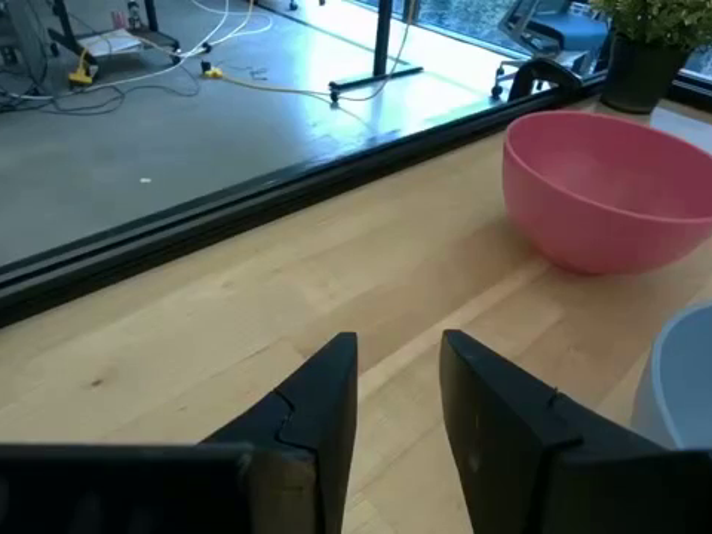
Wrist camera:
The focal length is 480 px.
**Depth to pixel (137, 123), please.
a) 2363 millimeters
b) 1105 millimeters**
a)

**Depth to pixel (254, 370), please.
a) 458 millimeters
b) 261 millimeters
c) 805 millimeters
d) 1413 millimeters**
b)

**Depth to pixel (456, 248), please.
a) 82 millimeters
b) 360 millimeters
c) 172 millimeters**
b)

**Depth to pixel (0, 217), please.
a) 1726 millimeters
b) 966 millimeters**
a)

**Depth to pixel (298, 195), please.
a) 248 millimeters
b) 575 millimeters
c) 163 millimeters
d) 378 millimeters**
d)

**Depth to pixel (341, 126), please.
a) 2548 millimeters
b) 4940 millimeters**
a)

